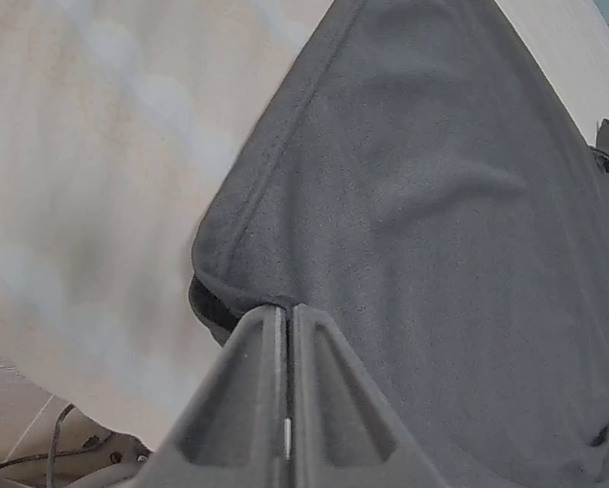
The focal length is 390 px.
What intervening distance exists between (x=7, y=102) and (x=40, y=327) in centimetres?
7.2

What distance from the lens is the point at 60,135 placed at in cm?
10.8

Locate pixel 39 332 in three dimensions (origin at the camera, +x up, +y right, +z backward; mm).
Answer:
(-34, -84, -115)

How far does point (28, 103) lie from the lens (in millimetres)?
101

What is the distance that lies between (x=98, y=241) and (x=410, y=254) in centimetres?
13.8

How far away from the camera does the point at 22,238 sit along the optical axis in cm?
10.5

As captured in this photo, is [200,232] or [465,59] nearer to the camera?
[200,232]

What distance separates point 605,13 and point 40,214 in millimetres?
2059

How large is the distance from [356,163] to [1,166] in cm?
14.0

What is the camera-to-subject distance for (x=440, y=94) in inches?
9.03

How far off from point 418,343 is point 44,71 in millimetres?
192

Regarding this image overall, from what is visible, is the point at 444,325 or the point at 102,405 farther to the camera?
the point at 444,325

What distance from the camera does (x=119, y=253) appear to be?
4.77 inches

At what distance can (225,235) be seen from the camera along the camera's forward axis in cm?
13.8

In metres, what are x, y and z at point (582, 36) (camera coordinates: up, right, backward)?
(0.377, 0.585, -0.624)

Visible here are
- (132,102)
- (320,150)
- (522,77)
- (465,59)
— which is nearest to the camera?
(132,102)

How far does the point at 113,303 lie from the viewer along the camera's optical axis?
0.122m

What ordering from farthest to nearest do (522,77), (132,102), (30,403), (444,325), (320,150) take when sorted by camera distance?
(30,403) → (522,77) → (444,325) → (320,150) → (132,102)

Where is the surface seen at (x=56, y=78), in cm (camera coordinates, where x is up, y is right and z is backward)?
(4.9, -8.2, -10.5)

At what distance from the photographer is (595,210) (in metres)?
0.401

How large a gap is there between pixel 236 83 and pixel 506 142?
0.222m

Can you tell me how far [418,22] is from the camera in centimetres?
23.1

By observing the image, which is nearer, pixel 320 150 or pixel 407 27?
pixel 320 150
